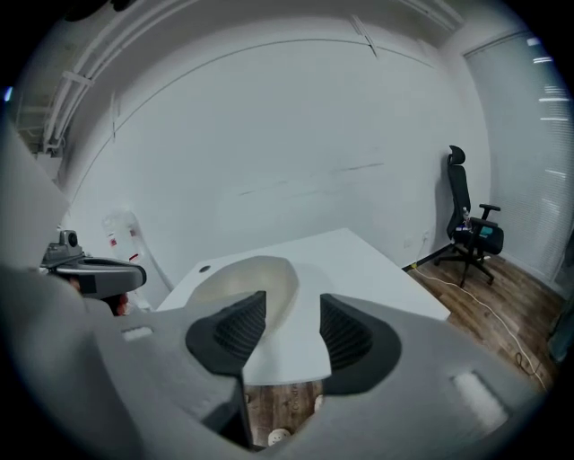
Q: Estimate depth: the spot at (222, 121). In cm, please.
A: 71.7 centimeters.
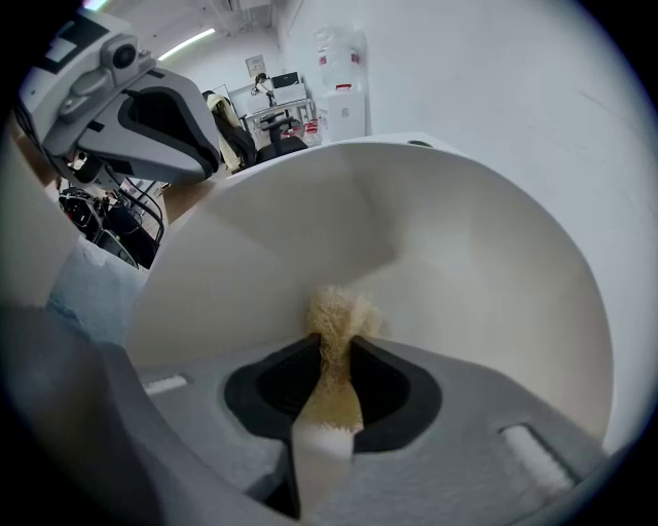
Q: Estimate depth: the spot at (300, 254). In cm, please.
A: 14.0 centimeters.
